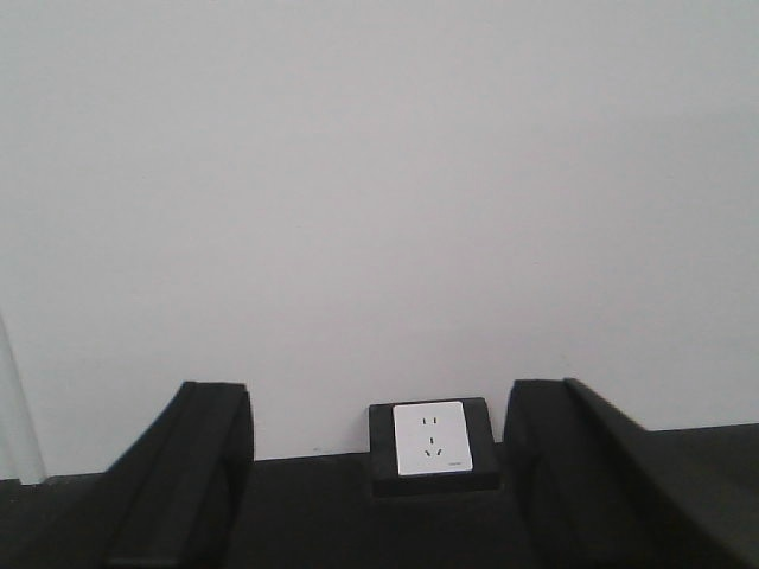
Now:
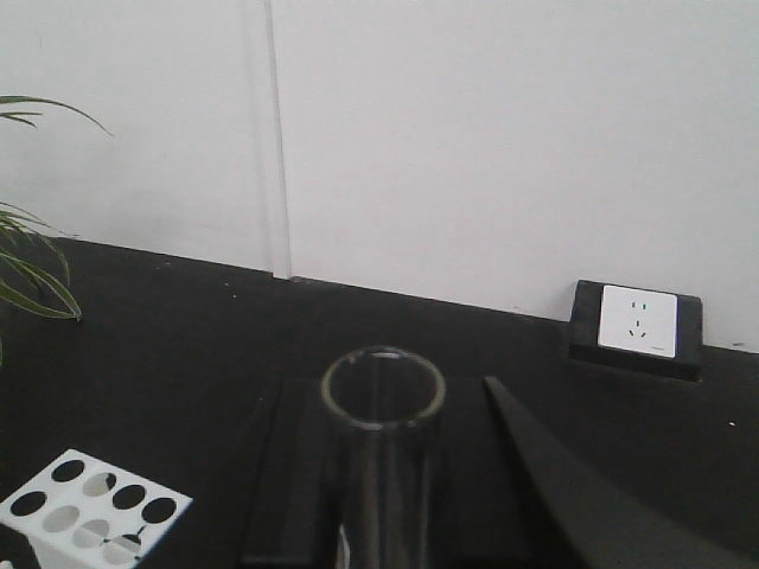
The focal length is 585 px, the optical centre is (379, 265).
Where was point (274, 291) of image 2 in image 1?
[23, 504]
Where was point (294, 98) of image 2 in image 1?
[8, 273]
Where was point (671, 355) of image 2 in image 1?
[469, 467]
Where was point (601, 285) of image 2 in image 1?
[391, 406]
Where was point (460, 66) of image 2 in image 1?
[194, 213]
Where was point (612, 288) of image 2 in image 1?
[401, 408]
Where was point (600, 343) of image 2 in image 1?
[401, 473]
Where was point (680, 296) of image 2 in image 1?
[464, 401]
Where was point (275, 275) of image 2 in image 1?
[23, 482]
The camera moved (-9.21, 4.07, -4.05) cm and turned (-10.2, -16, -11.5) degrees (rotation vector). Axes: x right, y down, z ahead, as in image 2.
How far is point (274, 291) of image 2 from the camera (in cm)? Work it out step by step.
Match in image 1: (23, 504)
Lens distortion: small
Without the rotation = (23, 504) rotated by (10.2, 16, 11.5) degrees = (204, 321)
Parallax in x = 204 - 274 = -70 px
Pixels from centre = 204 - 379 = -175 px
Depth = (focal length * move right - pixels from centre * move ahead) / parallax = (585 * (-9.21) - (-175) * (-4.05)) / (-70) = (-5387.85 - 708.75) / (-70) = -6096.6 / (-70) = 87.1 cm
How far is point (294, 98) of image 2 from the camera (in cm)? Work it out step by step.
Match in image 1: (8, 273)
Lens distortion: small
Without the rotation = (8, 273) rotated by (10.2, 16, 11.5) degrees = (216, 121)
Parallax in x = 216 - 294 = -78 px
Pixels from centre = 216 - 379 = -163 px
Depth = (focal length * move right - pixels from centre * move ahead) / parallax = (585 * (-9.21) - (-163) * (-4.05)) / (-78) = (-5387.85 - 660.15) / (-78) = -6048 / (-78) = 77.5 cm
